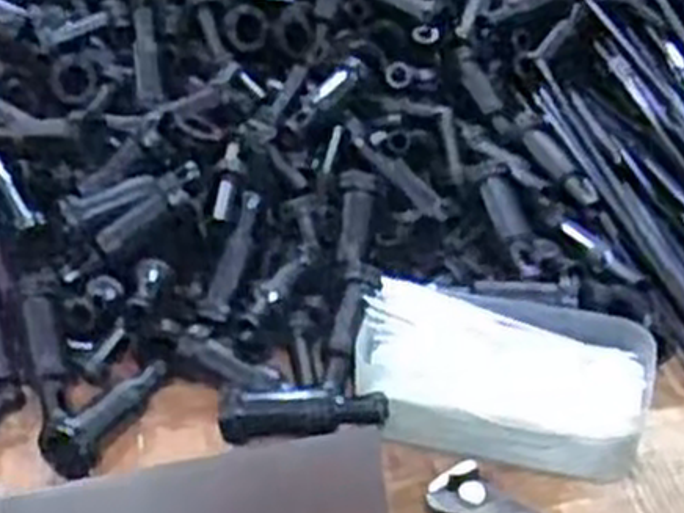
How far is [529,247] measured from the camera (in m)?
0.56

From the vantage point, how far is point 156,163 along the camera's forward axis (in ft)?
1.89

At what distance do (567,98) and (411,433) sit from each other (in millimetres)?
264

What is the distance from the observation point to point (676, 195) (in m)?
0.61

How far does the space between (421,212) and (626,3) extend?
0.723 feet

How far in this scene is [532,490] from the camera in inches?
19.39

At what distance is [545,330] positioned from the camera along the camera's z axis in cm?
52.3

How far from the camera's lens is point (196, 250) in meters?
0.56

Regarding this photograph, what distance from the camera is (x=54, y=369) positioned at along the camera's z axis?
0.51m

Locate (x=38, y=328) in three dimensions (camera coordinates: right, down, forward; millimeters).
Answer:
(-127, 30, 515)

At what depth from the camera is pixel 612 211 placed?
611 mm

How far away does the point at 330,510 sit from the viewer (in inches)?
18.37

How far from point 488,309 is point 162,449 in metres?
0.15

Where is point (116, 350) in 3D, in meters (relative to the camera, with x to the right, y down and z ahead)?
(-0.098, 0.041, 0.533)

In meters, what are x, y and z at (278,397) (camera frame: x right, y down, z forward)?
(-0.025, 0.056, 0.489)
